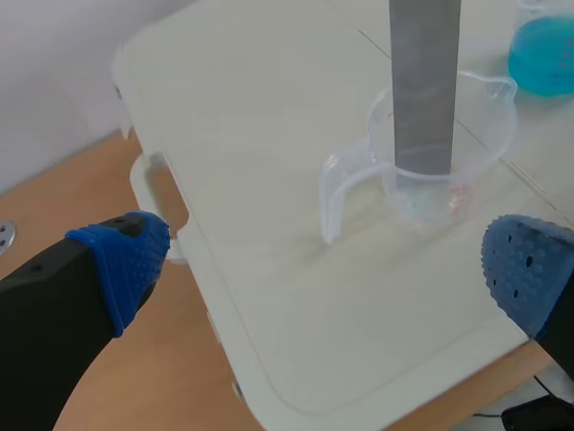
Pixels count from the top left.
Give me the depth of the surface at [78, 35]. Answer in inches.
24.8 inches
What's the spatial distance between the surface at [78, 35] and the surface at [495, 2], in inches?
23.2 inches
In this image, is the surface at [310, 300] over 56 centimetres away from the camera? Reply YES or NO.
NO
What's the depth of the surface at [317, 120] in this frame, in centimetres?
39.8 centimetres
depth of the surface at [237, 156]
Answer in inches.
15.6 inches
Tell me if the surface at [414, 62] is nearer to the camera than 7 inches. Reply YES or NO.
NO
